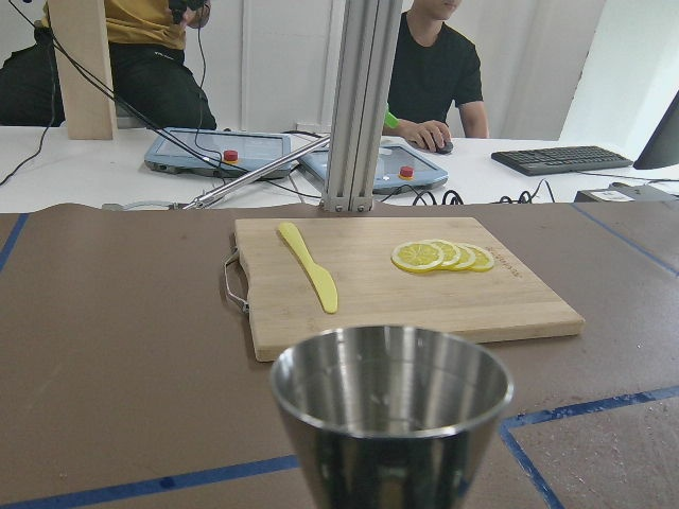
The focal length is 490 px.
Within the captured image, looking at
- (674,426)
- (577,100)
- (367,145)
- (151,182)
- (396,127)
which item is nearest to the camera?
(674,426)

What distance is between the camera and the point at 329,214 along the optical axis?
0.66 metres

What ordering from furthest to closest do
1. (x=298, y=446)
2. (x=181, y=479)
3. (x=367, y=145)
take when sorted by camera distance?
(x=367, y=145) > (x=181, y=479) > (x=298, y=446)

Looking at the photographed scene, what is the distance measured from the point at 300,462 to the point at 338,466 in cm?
1.5

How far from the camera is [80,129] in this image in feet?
3.61

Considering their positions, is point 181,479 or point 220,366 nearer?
point 181,479

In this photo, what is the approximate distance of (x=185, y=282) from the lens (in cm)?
50.0

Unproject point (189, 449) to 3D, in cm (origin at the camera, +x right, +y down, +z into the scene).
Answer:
(-10.2, 13.0, 33.3)

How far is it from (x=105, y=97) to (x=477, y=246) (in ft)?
2.96

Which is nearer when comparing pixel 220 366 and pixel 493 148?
pixel 220 366

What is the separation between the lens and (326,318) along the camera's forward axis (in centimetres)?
44.6

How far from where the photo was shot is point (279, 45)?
7.757 feet

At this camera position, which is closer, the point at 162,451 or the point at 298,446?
the point at 298,446

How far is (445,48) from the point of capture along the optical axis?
1.64 m

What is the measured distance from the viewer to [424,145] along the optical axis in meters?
1.36

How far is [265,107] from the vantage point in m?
2.49

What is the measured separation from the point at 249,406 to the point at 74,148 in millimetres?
917

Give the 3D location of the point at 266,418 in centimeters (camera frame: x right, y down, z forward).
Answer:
(-5.4, 11.9, 36.3)

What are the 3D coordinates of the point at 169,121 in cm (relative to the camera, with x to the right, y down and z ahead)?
(-45.9, -36.5, 132.3)

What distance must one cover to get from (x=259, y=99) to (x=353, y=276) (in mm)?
2151

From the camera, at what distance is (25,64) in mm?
1252

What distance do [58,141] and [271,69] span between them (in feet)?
4.95

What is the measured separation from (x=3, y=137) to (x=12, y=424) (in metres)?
0.97
